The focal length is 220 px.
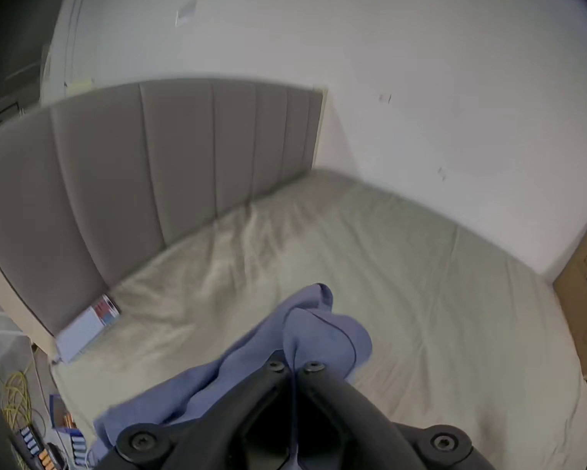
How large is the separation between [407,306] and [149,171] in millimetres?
568

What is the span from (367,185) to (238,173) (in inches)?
24.24

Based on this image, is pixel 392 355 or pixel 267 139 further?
pixel 267 139

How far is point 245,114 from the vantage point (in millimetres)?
498

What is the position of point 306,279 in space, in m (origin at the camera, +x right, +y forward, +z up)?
(0.025, 0.423, -0.088)

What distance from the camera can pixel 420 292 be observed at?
429 millimetres

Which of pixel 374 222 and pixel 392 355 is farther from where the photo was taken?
pixel 374 222

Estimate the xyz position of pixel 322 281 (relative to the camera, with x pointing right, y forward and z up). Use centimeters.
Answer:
(5.7, 42.2, -9.2)

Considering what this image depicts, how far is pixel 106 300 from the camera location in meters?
0.299

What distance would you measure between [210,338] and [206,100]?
455 millimetres

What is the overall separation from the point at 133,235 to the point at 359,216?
609mm

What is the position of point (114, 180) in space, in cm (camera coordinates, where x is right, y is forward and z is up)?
(-29.6, 27.9, 10.0)

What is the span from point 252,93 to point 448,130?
0.767 metres

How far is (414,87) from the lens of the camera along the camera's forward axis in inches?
26.73

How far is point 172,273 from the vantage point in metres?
0.387

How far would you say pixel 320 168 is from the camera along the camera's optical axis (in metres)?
1.053

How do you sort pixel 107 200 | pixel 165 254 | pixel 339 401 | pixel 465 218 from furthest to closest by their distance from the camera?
pixel 465 218, pixel 165 254, pixel 107 200, pixel 339 401

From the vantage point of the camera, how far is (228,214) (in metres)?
0.585

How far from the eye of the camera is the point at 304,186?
820 mm

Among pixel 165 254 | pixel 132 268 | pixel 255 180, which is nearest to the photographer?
pixel 132 268

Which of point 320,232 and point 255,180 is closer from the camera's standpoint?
point 320,232

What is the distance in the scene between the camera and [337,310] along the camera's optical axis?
368mm

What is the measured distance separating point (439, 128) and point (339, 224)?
2.088 ft
